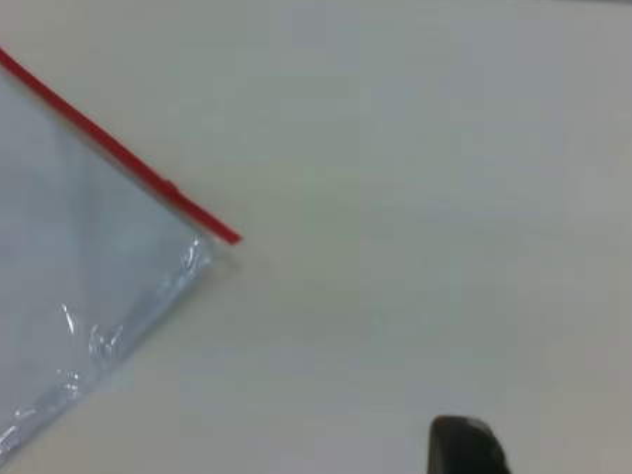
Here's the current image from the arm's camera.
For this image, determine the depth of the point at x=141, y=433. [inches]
20.3 in.

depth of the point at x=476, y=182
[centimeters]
62.0 cm.

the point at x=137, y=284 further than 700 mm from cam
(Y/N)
N.

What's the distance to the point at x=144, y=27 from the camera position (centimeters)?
69.5 cm.

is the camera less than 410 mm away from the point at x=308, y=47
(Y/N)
N.

